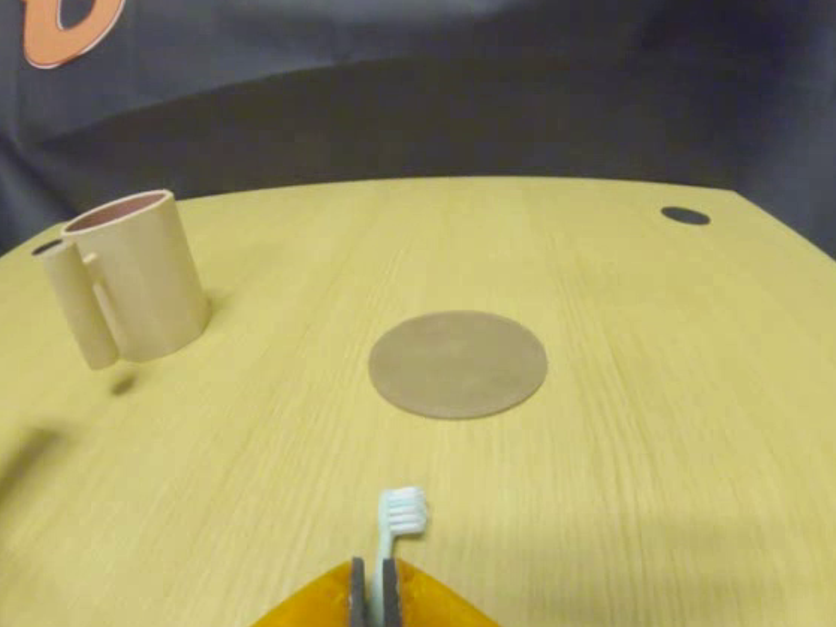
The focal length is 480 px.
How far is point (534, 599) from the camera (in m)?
0.135
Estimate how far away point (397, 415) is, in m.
0.221
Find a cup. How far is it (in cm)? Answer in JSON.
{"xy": [136, 277], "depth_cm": 24.9}
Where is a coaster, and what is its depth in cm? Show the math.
Pixel: (456, 364)
Opposite edges: (368, 365), (548, 365)
Size in the image = 548 - 368 = 180 px
Actual size: about 9.5 cm
Depth = focal length * actual size / size in the image = 480 * 9.5 / 180 = 25.3 cm
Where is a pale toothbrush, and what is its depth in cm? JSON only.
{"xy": [397, 517], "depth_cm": 16.5}
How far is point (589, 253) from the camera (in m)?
0.352
